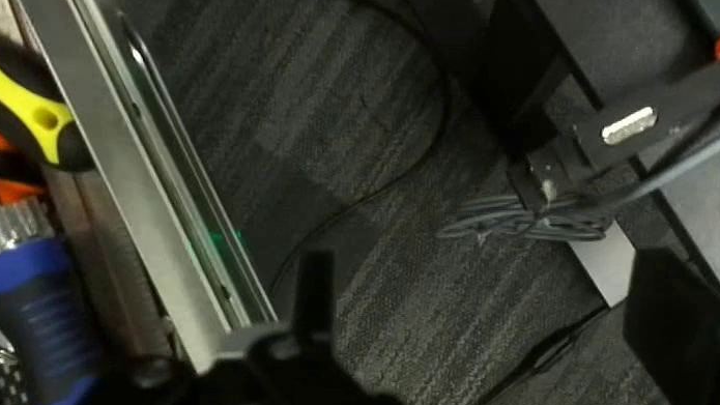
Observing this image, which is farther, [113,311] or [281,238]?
[281,238]

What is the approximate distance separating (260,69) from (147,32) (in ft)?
0.575

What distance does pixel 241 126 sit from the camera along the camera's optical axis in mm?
1112

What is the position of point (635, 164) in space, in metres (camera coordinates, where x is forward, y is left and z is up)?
(0.292, -0.107, 0.015)

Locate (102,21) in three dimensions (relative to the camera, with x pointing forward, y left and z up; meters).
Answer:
(0.261, 0.086, 0.060)

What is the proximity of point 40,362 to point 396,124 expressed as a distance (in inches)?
33.50

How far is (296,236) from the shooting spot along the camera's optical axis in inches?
43.09

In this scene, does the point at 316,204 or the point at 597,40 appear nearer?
the point at 597,40

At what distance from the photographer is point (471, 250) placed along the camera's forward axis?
3.513 ft

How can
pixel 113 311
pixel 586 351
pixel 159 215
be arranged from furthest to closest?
pixel 586 351 → pixel 113 311 → pixel 159 215

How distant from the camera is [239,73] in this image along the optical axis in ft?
3.665

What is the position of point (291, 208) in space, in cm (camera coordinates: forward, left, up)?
(109.8, 9.8, -1.0)

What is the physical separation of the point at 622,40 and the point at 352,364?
0.824 metres

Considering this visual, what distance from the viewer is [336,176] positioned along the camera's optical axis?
1095 millimetres

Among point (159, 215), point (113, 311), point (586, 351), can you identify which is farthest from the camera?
point (586, 351)

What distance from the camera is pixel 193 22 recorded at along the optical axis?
3.698ft

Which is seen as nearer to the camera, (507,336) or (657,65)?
(657,65)

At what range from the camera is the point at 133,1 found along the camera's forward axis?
113.7cm

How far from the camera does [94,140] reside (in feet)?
0.839

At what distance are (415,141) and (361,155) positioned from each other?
0.266 feet

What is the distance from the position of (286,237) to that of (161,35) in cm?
34.6

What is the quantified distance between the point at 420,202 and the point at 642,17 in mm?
771

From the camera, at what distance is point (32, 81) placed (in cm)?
28.5
